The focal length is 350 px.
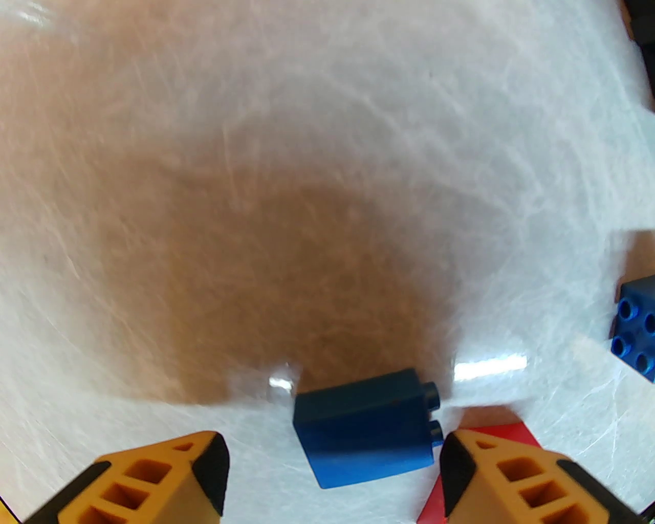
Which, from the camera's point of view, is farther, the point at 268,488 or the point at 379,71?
the point at 268,488

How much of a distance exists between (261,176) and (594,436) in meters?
0.192

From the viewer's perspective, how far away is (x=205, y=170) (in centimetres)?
8.8

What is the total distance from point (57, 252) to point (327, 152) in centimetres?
10.1

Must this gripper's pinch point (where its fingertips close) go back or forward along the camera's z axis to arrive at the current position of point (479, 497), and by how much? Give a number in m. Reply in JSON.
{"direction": "back", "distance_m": 0.031}

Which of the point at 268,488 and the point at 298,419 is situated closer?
the point at 298,419

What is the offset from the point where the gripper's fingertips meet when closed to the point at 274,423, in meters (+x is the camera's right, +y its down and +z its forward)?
(-0.012, 0.004, 0.016)

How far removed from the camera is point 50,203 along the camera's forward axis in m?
0.089

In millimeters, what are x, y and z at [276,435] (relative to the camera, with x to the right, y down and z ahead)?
(-17, 56, 109)

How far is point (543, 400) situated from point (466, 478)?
63 mm

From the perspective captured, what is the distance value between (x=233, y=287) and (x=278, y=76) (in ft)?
0.201

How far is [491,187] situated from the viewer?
0.089 metres

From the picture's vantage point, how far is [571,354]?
0.103 metres

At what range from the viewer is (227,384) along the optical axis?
0.104 m

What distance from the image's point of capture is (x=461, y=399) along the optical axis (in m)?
0.106

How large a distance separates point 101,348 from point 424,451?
115 millimetres

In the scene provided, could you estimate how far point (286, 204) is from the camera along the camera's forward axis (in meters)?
0.091

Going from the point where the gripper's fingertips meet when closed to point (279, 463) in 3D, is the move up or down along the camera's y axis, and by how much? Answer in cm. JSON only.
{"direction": "down", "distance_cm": 2.4}

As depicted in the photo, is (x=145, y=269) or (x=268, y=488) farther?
(x=268, y=488)

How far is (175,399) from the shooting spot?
0.106m

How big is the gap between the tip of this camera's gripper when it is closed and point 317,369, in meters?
0.020

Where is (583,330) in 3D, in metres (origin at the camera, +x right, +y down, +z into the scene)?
(0.098, 0.021, 0.101)

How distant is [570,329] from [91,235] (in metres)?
0.171

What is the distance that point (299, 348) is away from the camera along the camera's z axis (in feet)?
0.331

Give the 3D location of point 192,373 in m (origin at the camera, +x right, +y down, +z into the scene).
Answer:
(-0.044, 0.032, 0.103)
